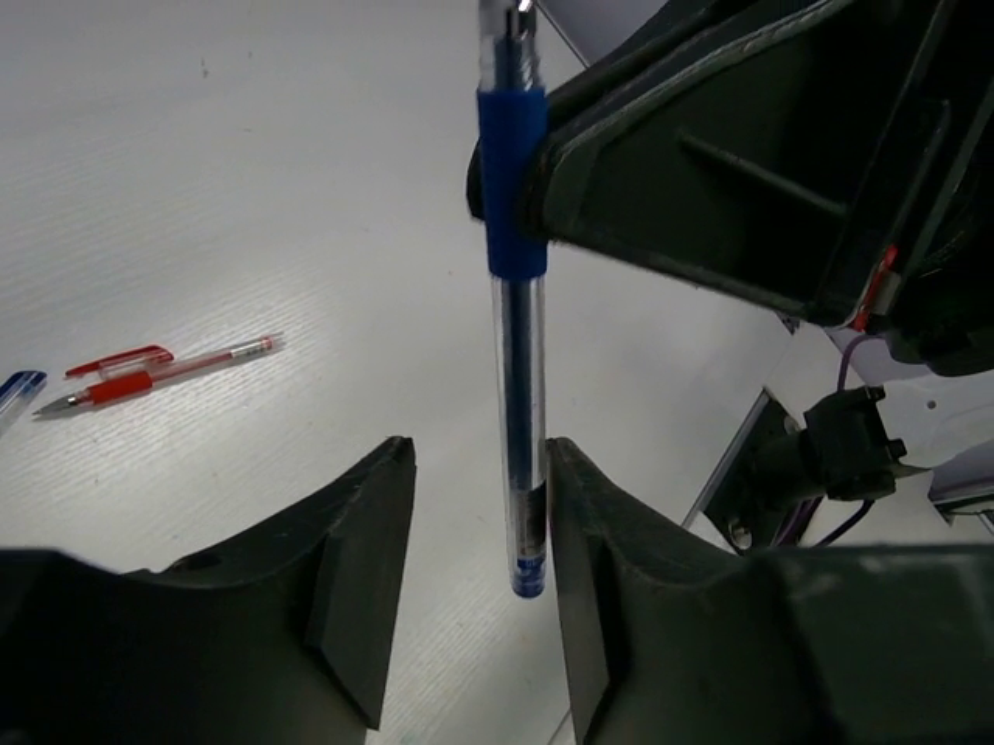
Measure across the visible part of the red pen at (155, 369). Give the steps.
Real size: about 2.3 cm
Edges: (149, 346), (160, 384)
Size in pixels = sqrt((160 - 149)^2 + (384 - 346)^2) = 40 px
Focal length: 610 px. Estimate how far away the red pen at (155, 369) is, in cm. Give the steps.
Distance from the camera = focal length * real size / size in pixels = 610 * 2.3 / 40 = 35.1 cm
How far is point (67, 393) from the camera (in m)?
0.31
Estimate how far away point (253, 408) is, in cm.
36.2
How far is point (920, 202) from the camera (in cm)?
13.3
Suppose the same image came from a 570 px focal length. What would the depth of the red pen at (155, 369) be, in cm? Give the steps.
Distance from the camera = focal length * real size / size in pixels = 570 * 2.3 / 40 = 32.8 cm
